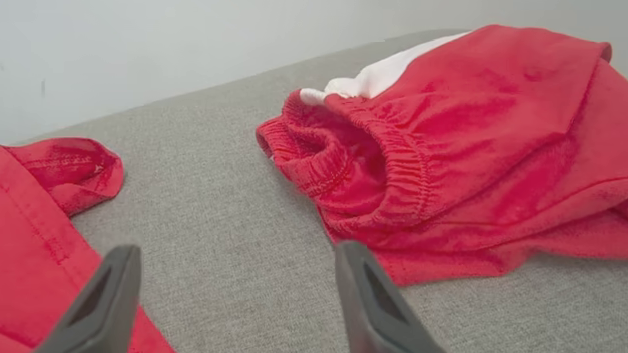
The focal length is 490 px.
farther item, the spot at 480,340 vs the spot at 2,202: the spot at 2,202
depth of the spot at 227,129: 337 mm
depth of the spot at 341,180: 218 mm
